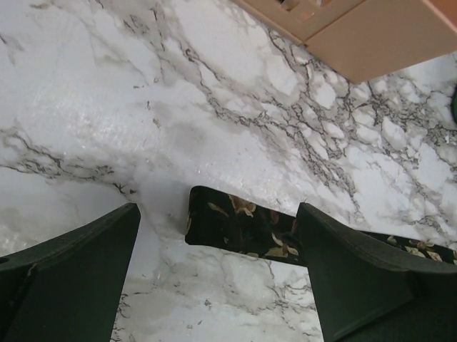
Suppose the peach perforated desk organizer @ x=367, y=39 gets flicked horizontally so it leaves the picture as soon as possible. Does it go right or left?
1) right
2) left
1
Hit the peach perforated desk organizer @ x=367, y=39 from its left side, as seen in the image: would it move toward the picture's middle?
1) no
2) yes
1
